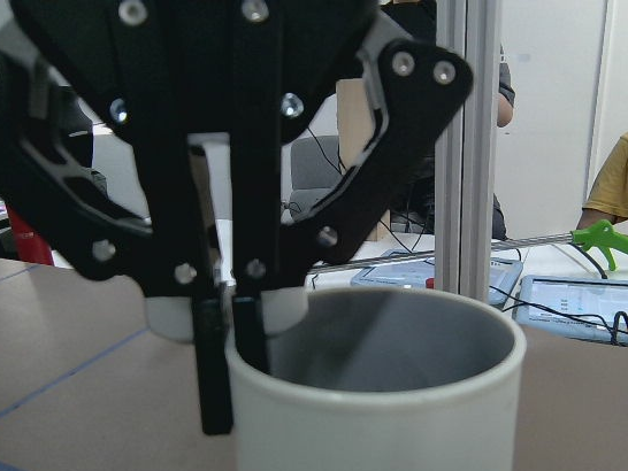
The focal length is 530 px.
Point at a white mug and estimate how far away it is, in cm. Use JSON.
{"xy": [377, 424], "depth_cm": 11.2}
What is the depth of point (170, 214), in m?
0.13
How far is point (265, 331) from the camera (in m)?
0.14
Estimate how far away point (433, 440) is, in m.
0.12
